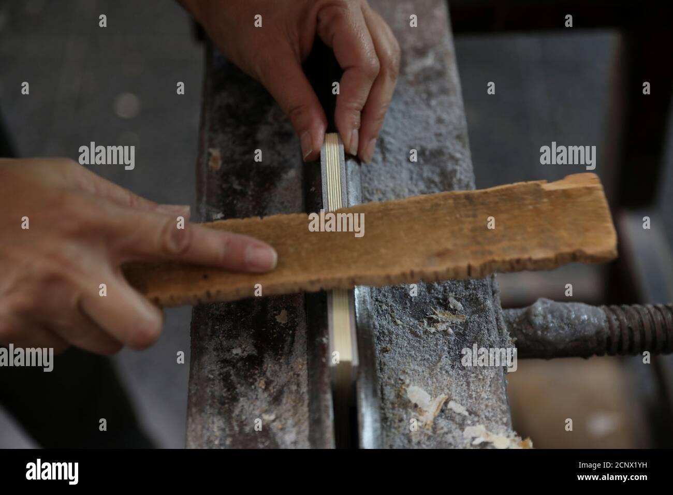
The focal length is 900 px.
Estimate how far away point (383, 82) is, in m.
0.497
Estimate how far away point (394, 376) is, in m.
0.441
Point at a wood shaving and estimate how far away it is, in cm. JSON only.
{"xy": [495, 438], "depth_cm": 42.2}
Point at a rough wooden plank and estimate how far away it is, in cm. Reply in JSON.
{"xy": [409, 241], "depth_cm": 41.0}
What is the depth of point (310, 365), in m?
0.431
